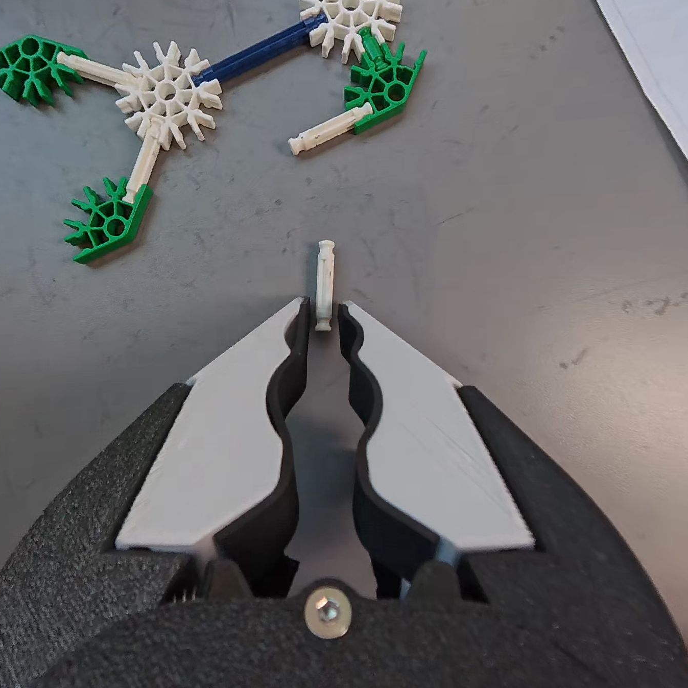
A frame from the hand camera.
### In this image, is point (360,146) over 10 inches away from the camera?
No.

### Say the depth of point (593,220). [inches]
6.3 inches.

### What is the depth value of point (232,497), in inches?
2.7 inches.

### What's the depth to point (676,394), in inches?
6.2 inches.

